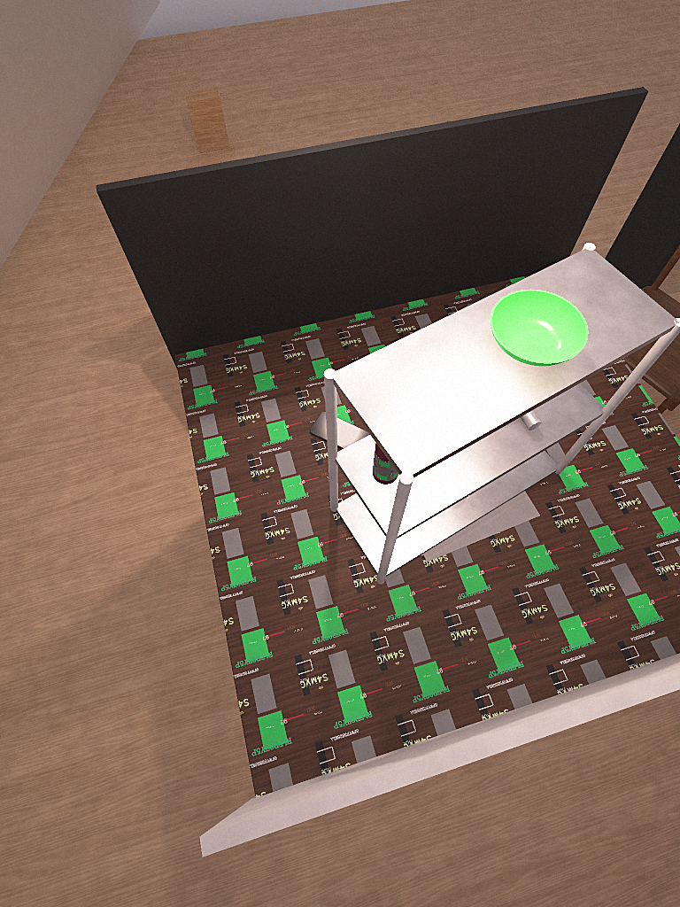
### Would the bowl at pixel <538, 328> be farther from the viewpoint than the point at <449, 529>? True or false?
False.

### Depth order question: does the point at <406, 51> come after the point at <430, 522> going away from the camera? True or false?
True.

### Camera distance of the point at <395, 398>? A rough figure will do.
29 inches.

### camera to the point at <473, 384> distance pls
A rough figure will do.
30 inches.

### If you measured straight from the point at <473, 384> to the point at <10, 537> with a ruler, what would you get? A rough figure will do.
85 inches.

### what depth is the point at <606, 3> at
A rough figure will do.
170 inches.

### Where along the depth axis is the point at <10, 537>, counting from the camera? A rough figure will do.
86 inches.

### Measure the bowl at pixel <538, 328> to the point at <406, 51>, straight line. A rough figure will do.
168 inches.

